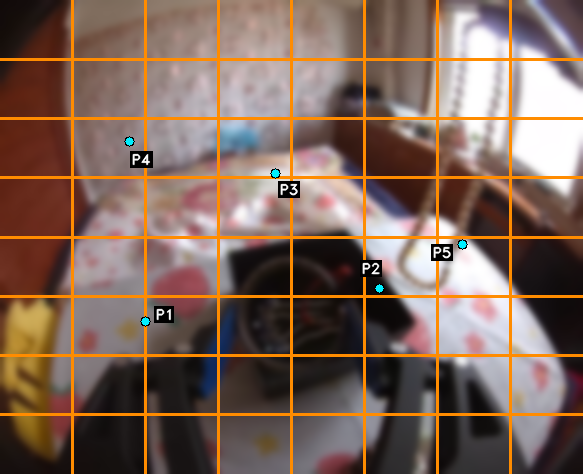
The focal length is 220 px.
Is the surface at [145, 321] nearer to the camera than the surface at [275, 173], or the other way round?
The surface at [145, 321].
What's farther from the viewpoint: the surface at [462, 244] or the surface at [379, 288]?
The surface at [462, 244].
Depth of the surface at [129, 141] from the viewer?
About 137 cm.
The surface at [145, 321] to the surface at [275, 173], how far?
About 106 cm.
